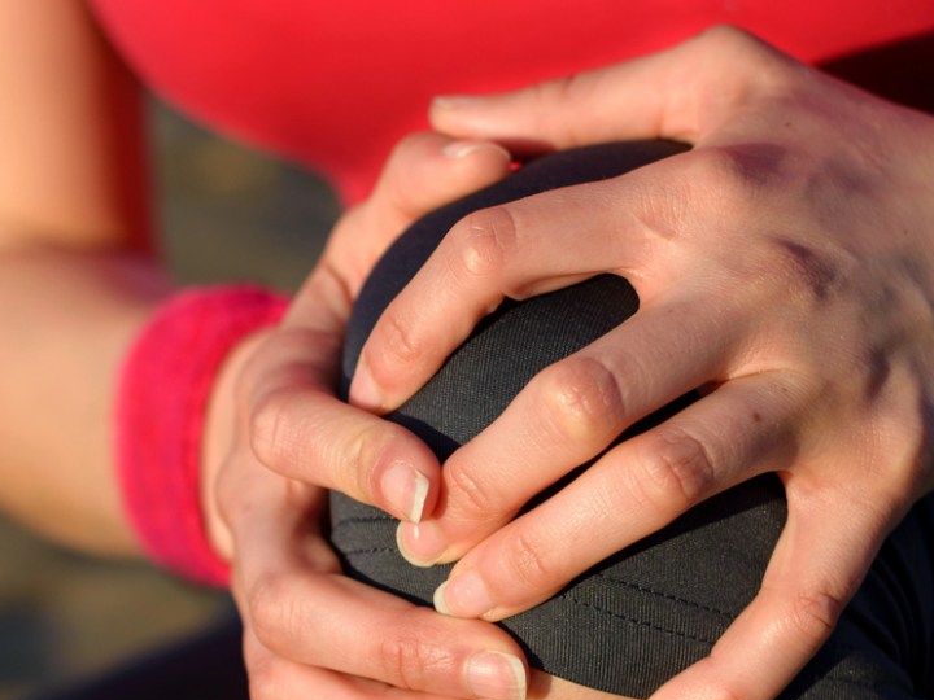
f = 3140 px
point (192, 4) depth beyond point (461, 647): 180 millimetres
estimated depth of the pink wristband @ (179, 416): 729 millimetres
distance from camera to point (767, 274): 561 millimetres
